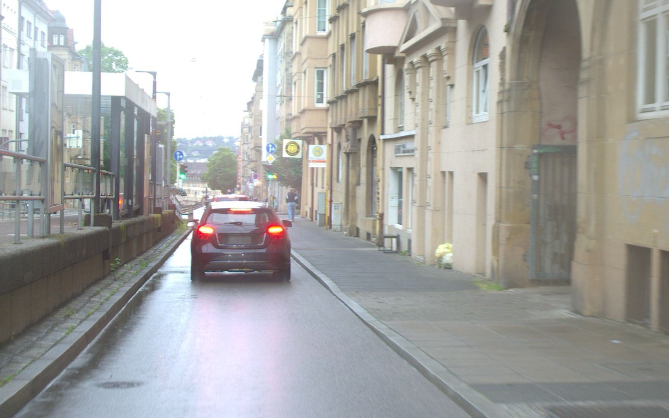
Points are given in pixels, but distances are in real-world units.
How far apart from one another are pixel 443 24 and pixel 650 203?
14077 mm

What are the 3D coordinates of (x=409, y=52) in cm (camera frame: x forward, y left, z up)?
(3254, -185, 386)

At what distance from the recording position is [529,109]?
1988 centimetres

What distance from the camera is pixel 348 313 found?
58.5ft

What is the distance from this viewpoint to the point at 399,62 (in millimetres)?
34604

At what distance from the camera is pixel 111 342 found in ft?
47.6

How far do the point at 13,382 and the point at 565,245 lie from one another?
458 inches

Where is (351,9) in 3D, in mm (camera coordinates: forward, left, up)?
(46943, -623, 7104)

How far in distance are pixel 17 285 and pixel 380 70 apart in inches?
1107

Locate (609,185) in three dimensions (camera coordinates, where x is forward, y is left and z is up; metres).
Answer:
(15.47, -3.26, 0.28)

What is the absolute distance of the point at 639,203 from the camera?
47.7ft

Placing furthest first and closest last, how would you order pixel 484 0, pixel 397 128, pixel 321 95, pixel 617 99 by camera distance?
pixel 321 95, pixel 397 128, pixel 484 0, pixel 617 99

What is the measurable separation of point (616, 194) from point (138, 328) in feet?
19.3

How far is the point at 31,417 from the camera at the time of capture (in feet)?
30.2

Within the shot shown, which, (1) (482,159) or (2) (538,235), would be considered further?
(1) (482,159)

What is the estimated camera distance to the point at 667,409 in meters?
9.08

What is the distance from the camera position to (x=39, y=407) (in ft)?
31.5

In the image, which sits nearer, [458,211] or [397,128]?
[458,211]

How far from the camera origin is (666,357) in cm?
1231

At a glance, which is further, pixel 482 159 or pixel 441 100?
pixel 441 100

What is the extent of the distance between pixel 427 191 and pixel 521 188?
9619 mm

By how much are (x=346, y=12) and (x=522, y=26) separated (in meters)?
33.0

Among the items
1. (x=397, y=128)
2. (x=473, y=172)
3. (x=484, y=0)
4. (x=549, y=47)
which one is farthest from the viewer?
(x=397, y=128)
